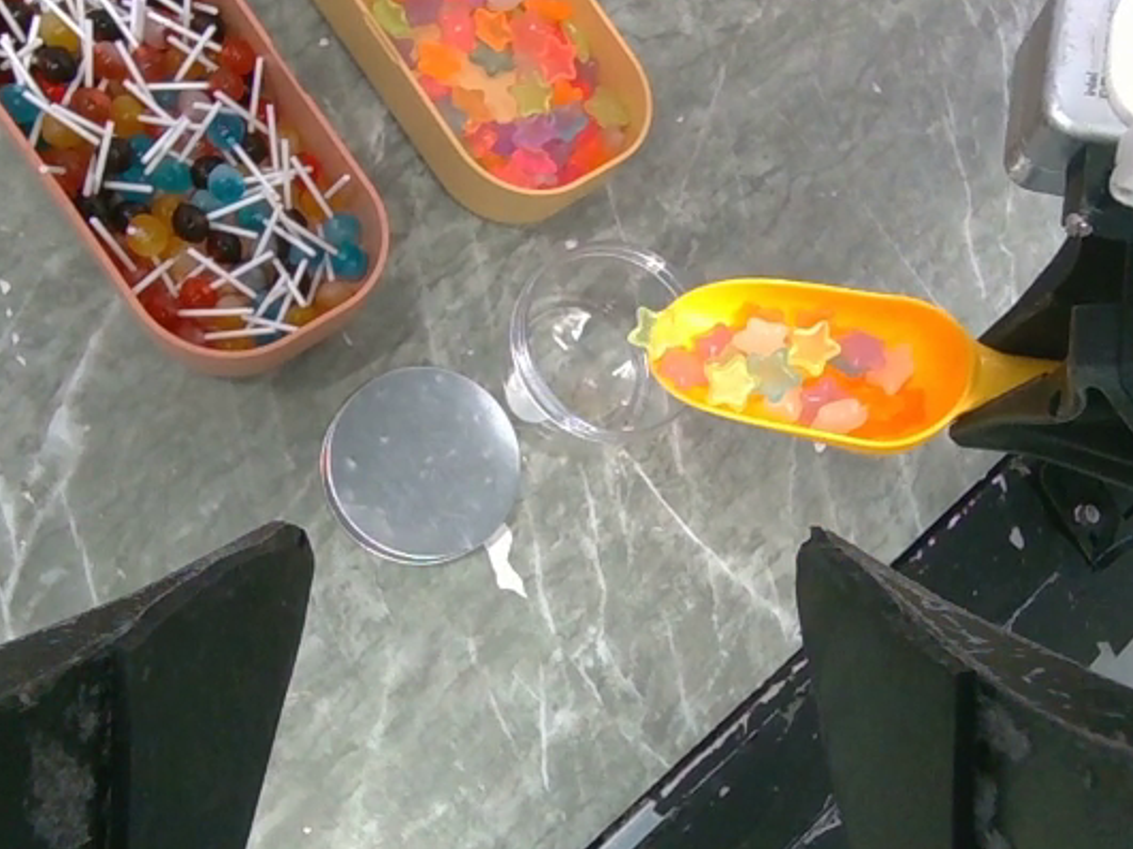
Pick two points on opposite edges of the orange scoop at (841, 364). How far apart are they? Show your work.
Physical size ≈ 5.8 cm
Endpoints: (823, 441), (859, 291)
Apparent size = √((859 - 823)² + (441 - 291)²) = 154 px
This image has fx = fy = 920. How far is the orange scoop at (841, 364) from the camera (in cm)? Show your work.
Depth = focal length · physical size / apparent size = 920 · 5.8 / 154 = 34.6 cm
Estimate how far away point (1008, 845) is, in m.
0.07
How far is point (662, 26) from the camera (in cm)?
48.7
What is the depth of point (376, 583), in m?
0.38
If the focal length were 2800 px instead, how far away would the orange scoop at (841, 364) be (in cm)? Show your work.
Depth = focal length · physical size / apparent size = 2800 · 5.8 / 154 = 105.5 cm
